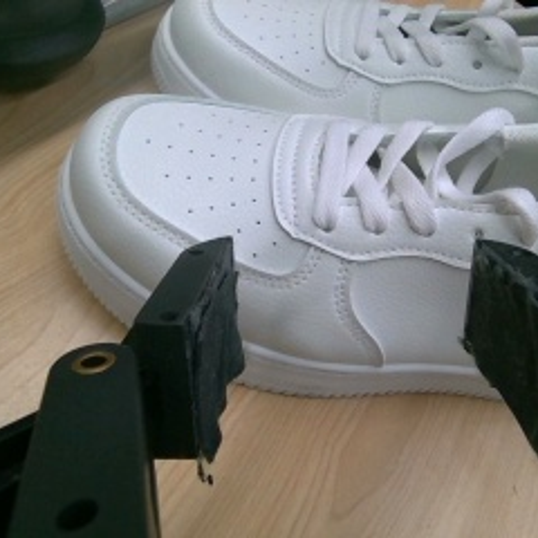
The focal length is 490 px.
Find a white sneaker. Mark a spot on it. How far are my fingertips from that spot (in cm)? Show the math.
Where the fingertips would meet: at (348, 277), depth ≈ 11.2 cm
White sneaker: at (191, 171), depth ≈ 16.4 cm
Forward = object depth − fingertip depth = 16.4 − 11.2 = 5.2 cm
Right of the fingertips ≈ -4.8 cm
Down from the fingertips ≈ -3.5 cm
Straight-line distance = √(forward² + right² + down²) = √(5.2² + (-4.8)² + (-3.5)²) = 7.9 cm
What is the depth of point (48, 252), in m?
0.193
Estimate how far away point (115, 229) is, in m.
0.157
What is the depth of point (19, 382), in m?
0.168
